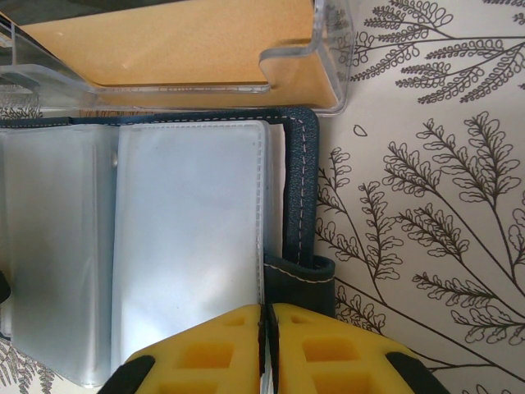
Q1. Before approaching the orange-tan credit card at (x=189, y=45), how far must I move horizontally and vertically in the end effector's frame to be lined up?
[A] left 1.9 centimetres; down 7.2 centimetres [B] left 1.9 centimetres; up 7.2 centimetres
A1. B

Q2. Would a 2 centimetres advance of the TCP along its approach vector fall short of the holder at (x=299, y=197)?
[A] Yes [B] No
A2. B

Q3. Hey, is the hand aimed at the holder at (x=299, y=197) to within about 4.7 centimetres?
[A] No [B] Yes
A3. B

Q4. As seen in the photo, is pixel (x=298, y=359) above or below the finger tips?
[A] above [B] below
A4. B

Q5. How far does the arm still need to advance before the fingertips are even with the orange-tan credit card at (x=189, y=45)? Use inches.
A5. 0.6 inches

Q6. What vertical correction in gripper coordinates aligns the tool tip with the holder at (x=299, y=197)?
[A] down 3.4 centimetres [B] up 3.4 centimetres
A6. B

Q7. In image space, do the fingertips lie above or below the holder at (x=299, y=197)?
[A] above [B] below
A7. B

